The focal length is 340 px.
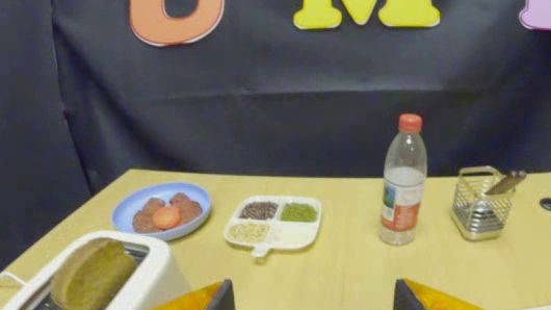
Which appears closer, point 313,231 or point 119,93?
point 313,231

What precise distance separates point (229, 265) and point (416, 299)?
0.42 meters

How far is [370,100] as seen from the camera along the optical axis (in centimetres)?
79.2

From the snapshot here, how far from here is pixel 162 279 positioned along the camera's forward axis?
26.3 centimetres

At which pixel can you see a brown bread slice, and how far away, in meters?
(92, 279), 0.221 meters

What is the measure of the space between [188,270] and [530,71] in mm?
932

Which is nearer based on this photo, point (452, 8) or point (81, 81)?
point (452, 8)

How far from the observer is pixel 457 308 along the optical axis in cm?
10.2

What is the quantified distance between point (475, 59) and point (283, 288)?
0.73 m

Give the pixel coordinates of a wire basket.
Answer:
[483,203]

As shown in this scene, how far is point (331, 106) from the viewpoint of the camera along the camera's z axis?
817mm

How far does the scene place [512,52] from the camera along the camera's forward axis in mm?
651

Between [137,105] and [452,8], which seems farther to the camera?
[137,105]

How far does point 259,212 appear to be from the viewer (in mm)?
620

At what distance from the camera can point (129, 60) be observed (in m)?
0.84

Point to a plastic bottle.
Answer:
[401,182]

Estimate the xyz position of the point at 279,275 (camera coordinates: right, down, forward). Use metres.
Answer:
(0.000, 0.202, 0.463)

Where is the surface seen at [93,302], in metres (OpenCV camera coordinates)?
(-0.148, 0.131, 0.207)

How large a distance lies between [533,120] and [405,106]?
38.3 centimetres

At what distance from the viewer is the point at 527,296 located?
32.1 cm

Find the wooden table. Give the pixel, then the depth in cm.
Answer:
(337, 273), 45.5 cm

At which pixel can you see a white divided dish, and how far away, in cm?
[272, 222], 58.5 cm
